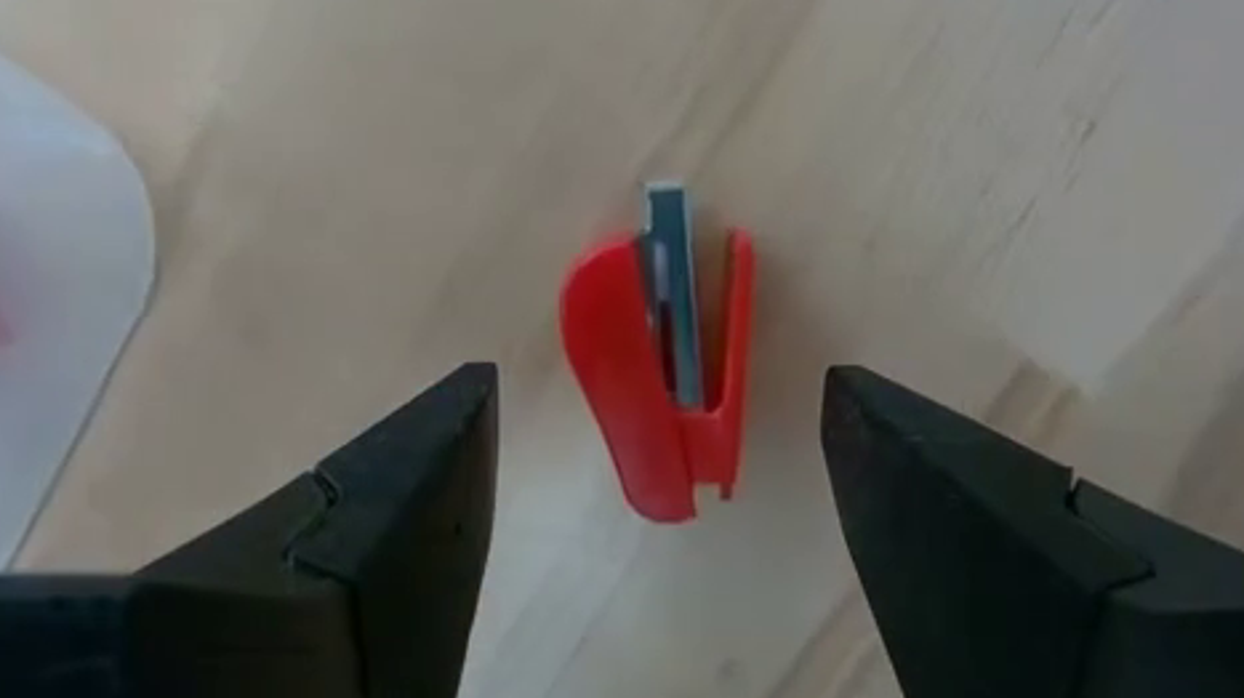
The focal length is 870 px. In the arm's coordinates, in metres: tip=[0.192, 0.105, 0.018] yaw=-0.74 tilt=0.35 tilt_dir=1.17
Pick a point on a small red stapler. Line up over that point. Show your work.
Small red stapler: at (635, 411)
Going straight down, the gripper lands at: (668, 409)
Offset right in the picture ≈ -0.004 m
Offset up in the picture ≈ 0.000 m
Picture right, in the arm's axes = (cos(yaw), sin(yaw)) = (cos(-0.74), sin(-0.74)) = (0.738, -0.674)
Picture up, in the arm's axes = (-sin(yaw), cos(yaw)) = (0.674, 0.738)
Move = offset right * picture right + offset up * picture up = -0.004 * (0.738, -0.674) + 0.000 * (0.674, 0.738) = (-0.003, 0.003) m
Target = tip + move = (0.192, 0.105) + (-0.003, 0.003) = (0.189, 0.108) m
Distance to move = sqrt((-0.003)^2 + 0.003^2) = 0.004 m
Lined up before moving (within 0.02 m)? 0.004 < 0.02, so yes
